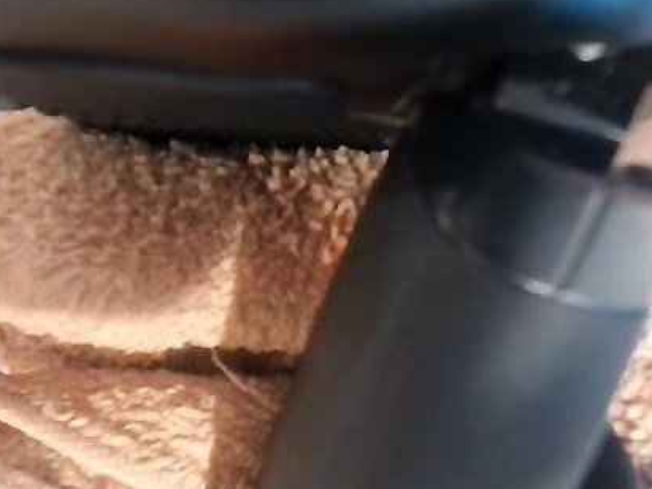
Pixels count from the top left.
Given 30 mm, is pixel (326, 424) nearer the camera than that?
No
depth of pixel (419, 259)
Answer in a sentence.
The z-distance from the camera to pixel (419, 259) is 63 mm.
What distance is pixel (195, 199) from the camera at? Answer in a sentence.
The camera is separated from pixel (195, 199) by 73 mm.
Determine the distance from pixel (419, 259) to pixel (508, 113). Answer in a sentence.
Going straight from pixel (419, 259) to pixel (508, 113) covers 20 mm.
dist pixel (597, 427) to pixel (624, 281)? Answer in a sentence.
The vector from pixel (597, 427) to pixel (624, 281) has a length of 20 mm.
